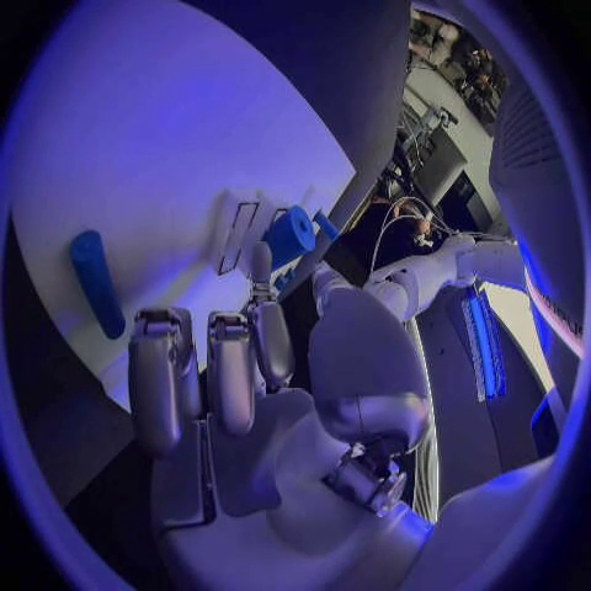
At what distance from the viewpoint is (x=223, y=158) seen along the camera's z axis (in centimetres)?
7.4

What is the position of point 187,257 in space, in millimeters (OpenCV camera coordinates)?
(-72, -21, 100)

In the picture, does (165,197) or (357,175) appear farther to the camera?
(357,175)

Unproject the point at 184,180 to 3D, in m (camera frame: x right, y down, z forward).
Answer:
(-0.053, -0.046, 0.064)

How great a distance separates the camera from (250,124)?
2.81 inches

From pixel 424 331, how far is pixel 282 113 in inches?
127.96

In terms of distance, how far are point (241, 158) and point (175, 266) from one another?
71 mm

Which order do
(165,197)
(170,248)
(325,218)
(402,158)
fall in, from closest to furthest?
(165,197) < (170,248) < (325,218) < (402,158)

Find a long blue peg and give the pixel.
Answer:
(97,283)

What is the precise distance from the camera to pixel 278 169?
0.116 meters

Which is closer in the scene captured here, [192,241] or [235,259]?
[192,241]

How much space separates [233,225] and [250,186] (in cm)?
2.7

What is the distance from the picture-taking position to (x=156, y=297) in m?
0.094

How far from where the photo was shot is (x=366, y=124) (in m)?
0.171

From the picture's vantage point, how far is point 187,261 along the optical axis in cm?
10.2

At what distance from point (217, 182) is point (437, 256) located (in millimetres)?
494

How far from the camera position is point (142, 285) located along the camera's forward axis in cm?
7.7

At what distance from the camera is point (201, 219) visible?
9.1cm

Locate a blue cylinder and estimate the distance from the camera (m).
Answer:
(291, 235), 0.125 m
